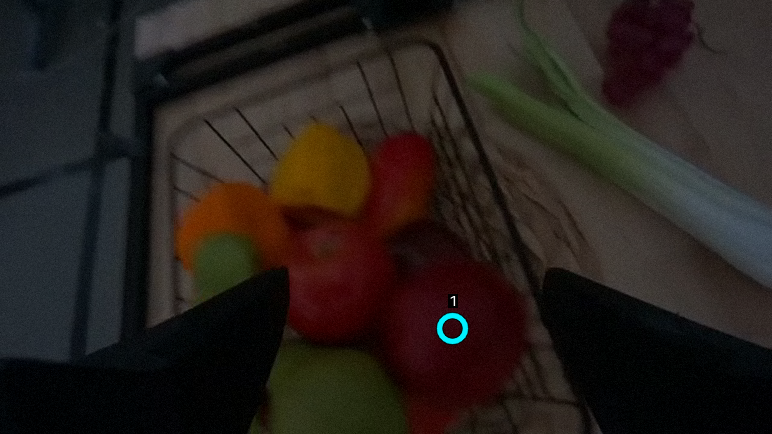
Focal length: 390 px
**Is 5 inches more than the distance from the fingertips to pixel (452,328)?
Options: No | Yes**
Yes

